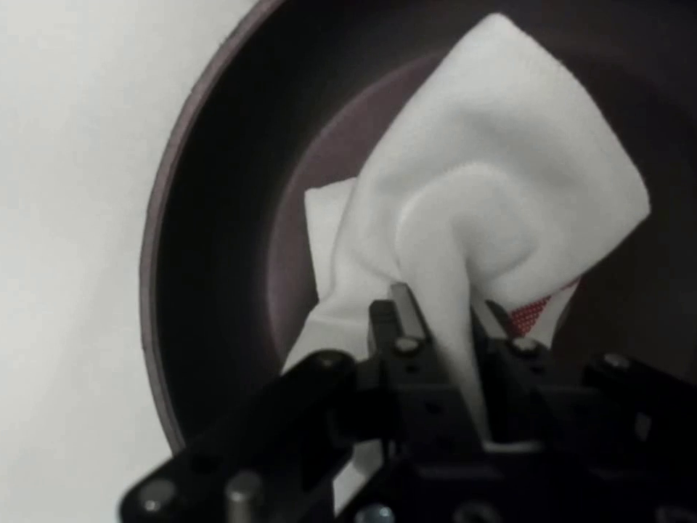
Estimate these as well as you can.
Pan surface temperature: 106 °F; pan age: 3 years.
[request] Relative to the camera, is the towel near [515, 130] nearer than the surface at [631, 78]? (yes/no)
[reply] yes
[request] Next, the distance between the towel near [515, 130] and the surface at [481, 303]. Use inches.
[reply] 2.1 in
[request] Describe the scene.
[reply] A black gripper is pinching a white cloth that lies crumpled inside a dark round pan. The cloth has a patch of red showing near the gripper. The pan rests on a plain white surface.
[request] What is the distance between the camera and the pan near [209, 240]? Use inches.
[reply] 9.1 in
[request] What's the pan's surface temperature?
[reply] 106 °F
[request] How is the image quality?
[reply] Dim and slightly soft.
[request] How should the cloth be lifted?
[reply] Keep a firm pinch on the gathered fabric and lift it straight up, clear of the pan's rim.
